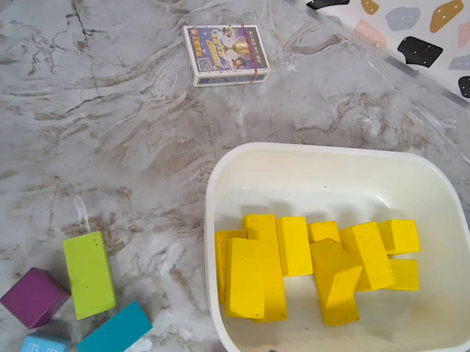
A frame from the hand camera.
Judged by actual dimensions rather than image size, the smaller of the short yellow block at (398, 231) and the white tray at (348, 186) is the short yellow block.
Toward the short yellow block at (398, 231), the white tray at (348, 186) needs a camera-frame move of 3.7 cm right, 4.3 cm down and 2.5 cm back.
